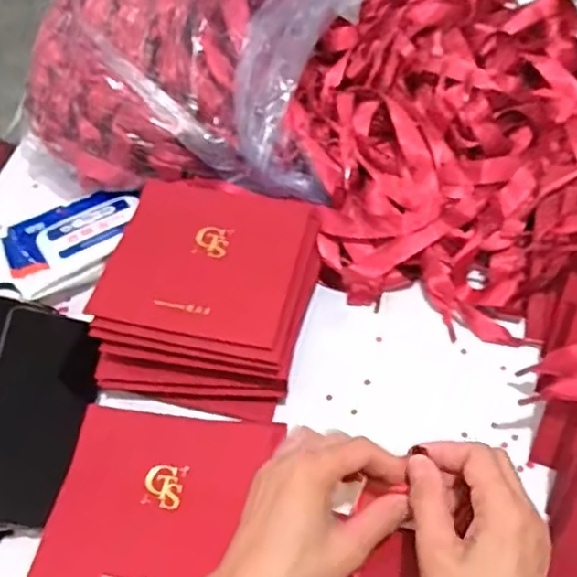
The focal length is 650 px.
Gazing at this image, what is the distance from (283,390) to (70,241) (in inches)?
9.02

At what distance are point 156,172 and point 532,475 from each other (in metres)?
0.39

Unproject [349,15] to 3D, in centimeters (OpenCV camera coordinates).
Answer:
(6.2, -27.4, 66.3)

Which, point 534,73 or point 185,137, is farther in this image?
point 534,73

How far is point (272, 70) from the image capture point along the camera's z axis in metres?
0.54

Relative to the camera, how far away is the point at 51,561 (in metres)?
0.40

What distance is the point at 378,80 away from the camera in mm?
585

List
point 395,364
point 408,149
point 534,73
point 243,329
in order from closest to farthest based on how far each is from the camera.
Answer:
point 243,329 → point 395,364 → point 408,149 → point 534,73

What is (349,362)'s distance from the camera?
0.51 metres

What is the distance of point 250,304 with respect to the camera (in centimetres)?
46.3

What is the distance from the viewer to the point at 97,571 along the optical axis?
1.322 feet

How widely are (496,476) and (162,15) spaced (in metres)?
0.45

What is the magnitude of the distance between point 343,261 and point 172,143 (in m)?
0.18

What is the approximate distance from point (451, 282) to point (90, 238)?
0.31m

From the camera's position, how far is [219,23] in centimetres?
58.9

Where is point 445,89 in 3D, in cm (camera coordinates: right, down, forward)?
(13.4, -16.9, 55.8)

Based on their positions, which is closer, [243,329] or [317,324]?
[243,329]

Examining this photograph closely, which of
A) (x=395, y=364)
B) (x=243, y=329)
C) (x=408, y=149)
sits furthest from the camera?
(x=408, y=149)

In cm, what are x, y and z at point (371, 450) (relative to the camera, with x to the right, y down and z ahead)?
(4.9, 9.5, 37.6)

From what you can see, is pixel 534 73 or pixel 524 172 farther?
pixel 534 73

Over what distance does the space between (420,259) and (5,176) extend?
40.2cm

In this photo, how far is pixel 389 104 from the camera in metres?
0.56

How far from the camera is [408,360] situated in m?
0.51
